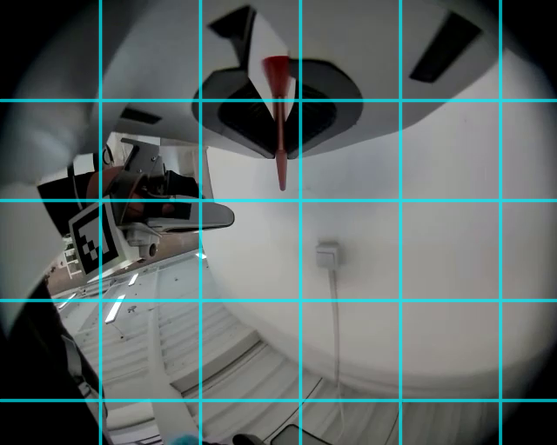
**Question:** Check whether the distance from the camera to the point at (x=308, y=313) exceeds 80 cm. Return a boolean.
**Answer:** False

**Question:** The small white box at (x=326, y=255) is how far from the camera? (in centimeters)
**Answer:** 43.0

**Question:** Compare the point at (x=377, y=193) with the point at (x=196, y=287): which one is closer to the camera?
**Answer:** point at (x=377, y=193)

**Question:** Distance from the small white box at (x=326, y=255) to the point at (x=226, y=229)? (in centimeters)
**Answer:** 87.0

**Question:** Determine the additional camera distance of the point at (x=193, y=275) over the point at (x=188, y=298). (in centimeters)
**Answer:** 110.3

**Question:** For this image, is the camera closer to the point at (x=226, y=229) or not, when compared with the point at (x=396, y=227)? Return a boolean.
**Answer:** False

